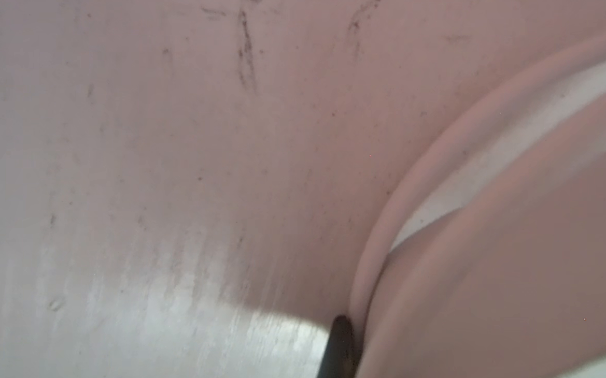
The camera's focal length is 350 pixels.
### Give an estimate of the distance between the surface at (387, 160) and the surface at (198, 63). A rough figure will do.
5 cm

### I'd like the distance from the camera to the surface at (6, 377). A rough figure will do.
11 cm

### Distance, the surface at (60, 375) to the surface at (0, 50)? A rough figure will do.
8 cm

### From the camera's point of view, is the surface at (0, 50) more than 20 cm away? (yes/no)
No

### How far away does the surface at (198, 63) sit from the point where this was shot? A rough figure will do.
8 cm

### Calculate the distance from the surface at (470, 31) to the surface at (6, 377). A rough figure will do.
15 cm

